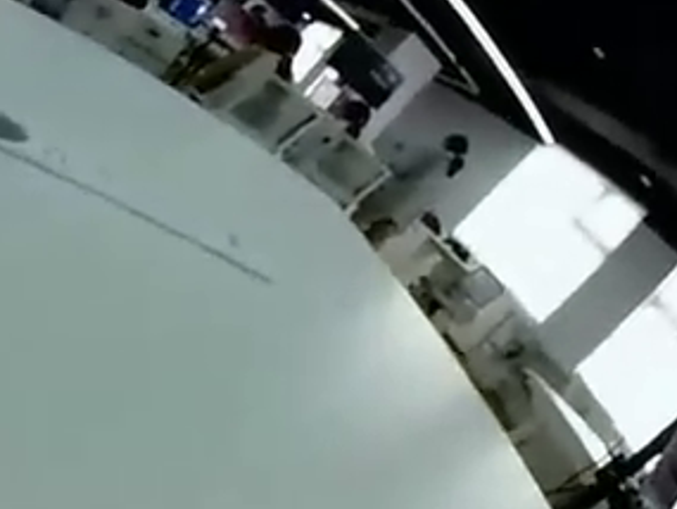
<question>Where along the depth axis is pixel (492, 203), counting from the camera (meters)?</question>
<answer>5.81 m</answer>
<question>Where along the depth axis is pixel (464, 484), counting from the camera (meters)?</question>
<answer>0.39 m</answer>
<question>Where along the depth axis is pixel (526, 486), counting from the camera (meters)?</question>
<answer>0.55 m</answer>
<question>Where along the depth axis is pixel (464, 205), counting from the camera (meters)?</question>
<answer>5.98 m</answer>
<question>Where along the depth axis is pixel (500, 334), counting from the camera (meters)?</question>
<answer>4.95 m</answer>
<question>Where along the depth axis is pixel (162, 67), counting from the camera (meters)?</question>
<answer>2.74 m</answer>
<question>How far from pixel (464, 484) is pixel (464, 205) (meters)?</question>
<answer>5.82 m</answer>
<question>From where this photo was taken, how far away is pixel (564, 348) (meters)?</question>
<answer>4.56 m</answer>
